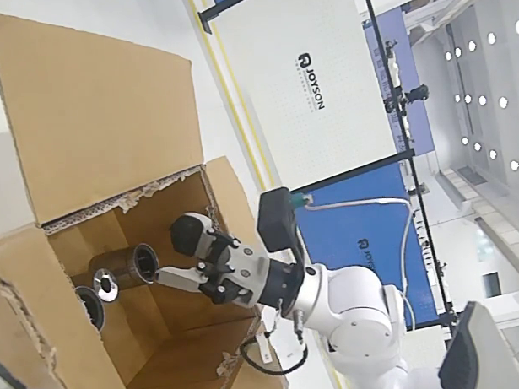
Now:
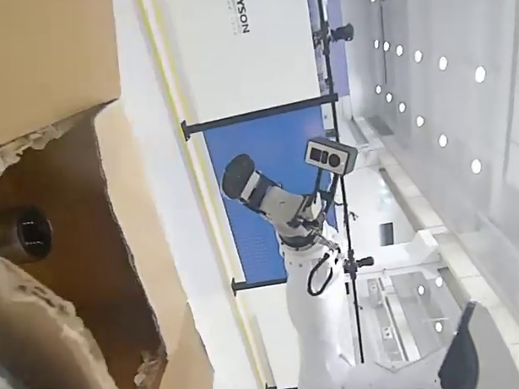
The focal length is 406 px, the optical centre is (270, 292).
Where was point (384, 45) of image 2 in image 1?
[466, 98]
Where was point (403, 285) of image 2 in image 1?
[518, 339]
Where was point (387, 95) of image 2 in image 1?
[475, 145]
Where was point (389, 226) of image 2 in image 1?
[493, 276]
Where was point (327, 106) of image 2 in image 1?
[404, 162]
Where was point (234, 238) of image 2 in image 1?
hidden
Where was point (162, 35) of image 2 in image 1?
[251, 123]
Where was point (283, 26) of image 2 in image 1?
[358, 97]
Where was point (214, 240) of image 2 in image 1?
hidden
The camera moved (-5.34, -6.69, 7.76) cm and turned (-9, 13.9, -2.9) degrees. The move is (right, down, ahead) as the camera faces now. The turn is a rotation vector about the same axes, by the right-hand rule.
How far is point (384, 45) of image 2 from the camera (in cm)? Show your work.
Same point in image 1: (466, 98)
Lens distortion: too large to triangulate
Depth by eye ≈ 708.2 cm
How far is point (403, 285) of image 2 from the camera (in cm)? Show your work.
Same point in image 1: (518, 339)
Lens distortion: too large to triangulate
Depth by eye ≈ 694.0 cm
